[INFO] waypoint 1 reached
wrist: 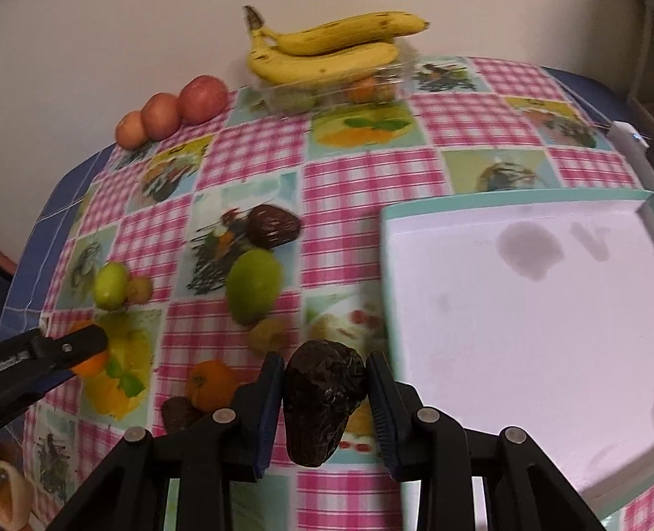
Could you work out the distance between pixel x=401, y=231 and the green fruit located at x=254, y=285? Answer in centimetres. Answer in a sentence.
From pixel x=401, y=231 to the green fruit located at x=254, y=285 it is 10.8 centimetres.
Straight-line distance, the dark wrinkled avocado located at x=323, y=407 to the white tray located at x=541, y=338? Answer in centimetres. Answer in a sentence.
distance from the dark wrinkled avocado located at x=323, y=407 to the white tray located at x=541, y=338 is roughly 15.1 centimetres
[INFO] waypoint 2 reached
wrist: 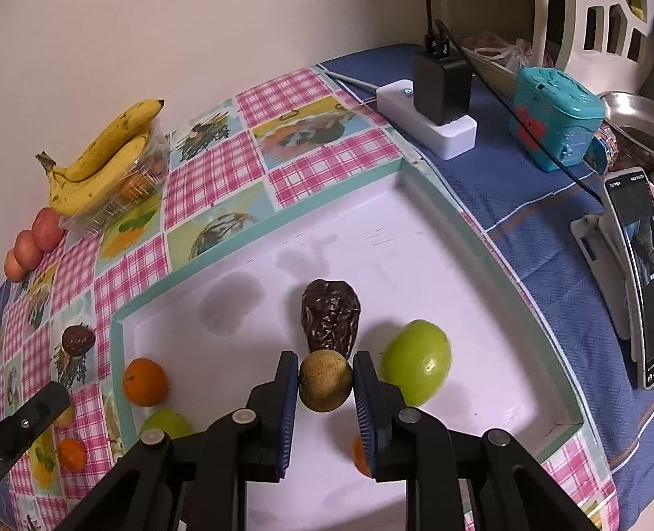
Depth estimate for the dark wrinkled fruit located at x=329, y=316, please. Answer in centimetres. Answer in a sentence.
The distance from the camera to the dark wrinkled fruit located at x=329, y=316 is 16.9 centimetres.
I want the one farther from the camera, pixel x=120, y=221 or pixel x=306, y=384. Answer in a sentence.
As for pixel x=120, y=221 and pixel x=306, y=384, the farther away is pixel x=120, y=221.
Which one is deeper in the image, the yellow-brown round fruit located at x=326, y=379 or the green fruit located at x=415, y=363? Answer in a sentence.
Between the green fruit located at x=415, y=363 and the yellow-brown round fruit located at x=326, y=379, the one lying at greater depth is the green fruit.
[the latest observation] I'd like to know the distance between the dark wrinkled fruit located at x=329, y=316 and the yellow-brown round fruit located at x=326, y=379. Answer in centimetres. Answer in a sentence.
The straight-line distance between the dark wrinkled fruit located at x=329, y=316 and the yellow-brown round fruit located at x=326, y=379 is 6.4 centimetres.
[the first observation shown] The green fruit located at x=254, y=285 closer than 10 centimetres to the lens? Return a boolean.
false
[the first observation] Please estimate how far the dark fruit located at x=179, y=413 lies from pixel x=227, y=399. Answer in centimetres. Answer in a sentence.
The real-world distance between the dark fruit located at x=179, y=413 and pixel x=227, y=399 is approximately 3.4 centimetres.
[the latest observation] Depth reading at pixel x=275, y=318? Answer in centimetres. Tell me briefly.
The picture puts pixel x=275, y=318 at a depth of 20.6 centimetres.
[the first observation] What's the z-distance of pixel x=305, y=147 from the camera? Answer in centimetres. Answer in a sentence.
Relative to the camera, pixel x=305, y=147 sits at a depth of 27.7 centimetres.
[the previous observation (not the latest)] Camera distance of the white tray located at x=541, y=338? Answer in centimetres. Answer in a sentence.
The z-distance from the camera to the white tray located at x=541, y=338 is 15.2 centimetres.
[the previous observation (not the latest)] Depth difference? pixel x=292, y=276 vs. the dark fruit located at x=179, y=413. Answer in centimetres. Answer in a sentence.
Along the optical axis, pixel x=292, y=276 lies beyond the dark fruit located at x=179, y=413 by 6.2 centimetres.
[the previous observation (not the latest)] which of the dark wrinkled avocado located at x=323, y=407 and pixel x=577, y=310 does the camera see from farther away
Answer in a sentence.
Of the pair the dark wrinkled avocado located at x=323, y=407 and pixel x=577, y=310, the one farther out is pixel x=577, y=310.
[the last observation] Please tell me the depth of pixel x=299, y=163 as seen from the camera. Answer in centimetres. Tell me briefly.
Pixel x=299, y=163 appears at a camera distance of 26.9 centimetres.
